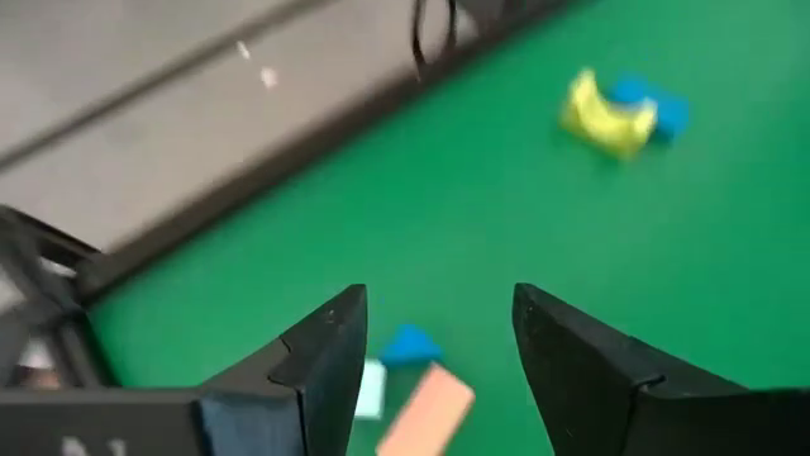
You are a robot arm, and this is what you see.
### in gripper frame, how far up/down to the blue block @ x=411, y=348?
The gripper's vertical error to the blue block @ x=411, y=348, expressed in its own frame, is 9.9 cm down.

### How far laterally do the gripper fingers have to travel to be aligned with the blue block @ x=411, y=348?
Laterally, the blue block @ x=411, y=348 lies away from the gripper tips by 0.8 cm to the left.

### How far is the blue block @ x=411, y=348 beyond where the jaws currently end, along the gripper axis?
Depth-wise, along the approach, the blue block @ x=411, y=348 lies in front of the fingers by 11.7 cm.

